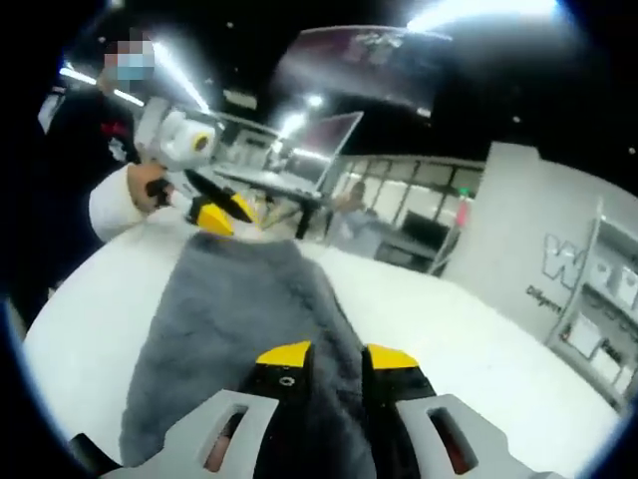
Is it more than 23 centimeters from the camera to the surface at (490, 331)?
yes

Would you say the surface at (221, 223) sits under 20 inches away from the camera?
yes

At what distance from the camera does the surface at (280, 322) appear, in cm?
18.3 centimeters

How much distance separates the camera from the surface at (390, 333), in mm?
285 millimeters

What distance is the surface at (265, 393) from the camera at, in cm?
6.1 centimeters

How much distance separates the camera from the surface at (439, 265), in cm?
250.7 centimeters

